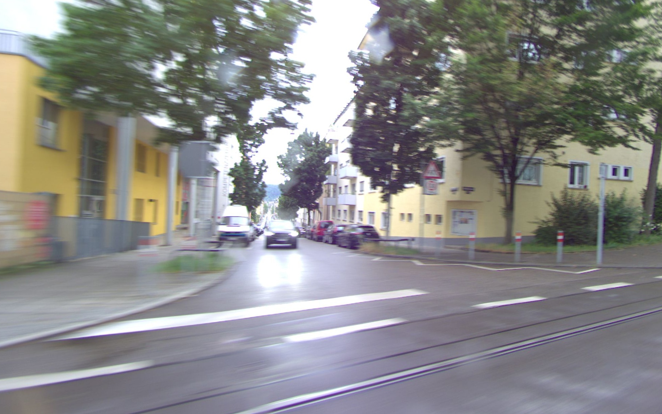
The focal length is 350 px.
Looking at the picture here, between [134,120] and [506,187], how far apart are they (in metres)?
18.4

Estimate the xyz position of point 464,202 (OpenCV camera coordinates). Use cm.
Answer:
(665, -20, 1757)

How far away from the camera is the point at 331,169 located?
52964 mm

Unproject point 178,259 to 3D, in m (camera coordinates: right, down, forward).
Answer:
(-4.09, 1.35, 9.60)

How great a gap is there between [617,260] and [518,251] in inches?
118

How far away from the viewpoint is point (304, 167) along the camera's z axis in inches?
1738

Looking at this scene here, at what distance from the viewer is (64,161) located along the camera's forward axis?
46.4ft

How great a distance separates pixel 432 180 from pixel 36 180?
569 inches

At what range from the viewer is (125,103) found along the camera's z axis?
372 inches

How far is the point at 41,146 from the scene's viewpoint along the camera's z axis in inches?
500

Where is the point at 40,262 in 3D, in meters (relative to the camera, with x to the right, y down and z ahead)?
(-7.17, 1.32, 8.91)

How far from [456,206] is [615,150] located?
30.1 feet

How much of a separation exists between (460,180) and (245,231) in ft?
40.8

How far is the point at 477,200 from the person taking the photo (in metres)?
17.2

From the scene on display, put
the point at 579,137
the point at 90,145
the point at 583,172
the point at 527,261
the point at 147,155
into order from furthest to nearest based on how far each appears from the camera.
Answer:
1. the point at 147,155
2. the point at 583,172
3. the point at 90,145
4. the point at 579,137
5. the point at 527,261

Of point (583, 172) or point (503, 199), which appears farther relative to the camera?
point (583, 172)

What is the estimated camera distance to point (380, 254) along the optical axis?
13439 millimetres

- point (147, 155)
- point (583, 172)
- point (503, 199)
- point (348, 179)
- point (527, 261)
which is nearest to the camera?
point (527, 261)

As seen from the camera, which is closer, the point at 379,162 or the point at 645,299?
the point at 645,299

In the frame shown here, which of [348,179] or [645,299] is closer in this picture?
[645,299]

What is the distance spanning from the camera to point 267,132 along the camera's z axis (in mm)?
12419

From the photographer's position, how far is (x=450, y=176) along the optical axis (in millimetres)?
17588

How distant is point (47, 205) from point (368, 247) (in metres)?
11.3
